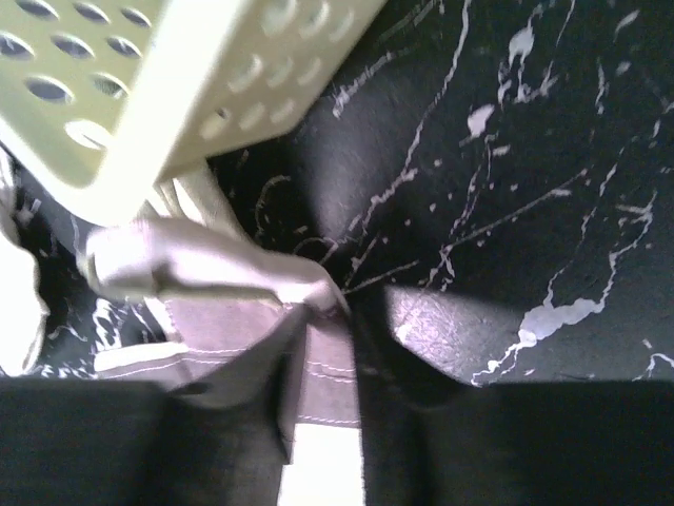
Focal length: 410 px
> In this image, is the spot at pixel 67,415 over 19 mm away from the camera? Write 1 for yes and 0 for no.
1
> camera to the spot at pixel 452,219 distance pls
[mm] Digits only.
138
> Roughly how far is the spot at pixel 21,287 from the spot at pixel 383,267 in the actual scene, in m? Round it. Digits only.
0.23
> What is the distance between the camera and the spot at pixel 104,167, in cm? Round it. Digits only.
8
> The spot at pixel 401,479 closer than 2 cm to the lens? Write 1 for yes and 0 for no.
0
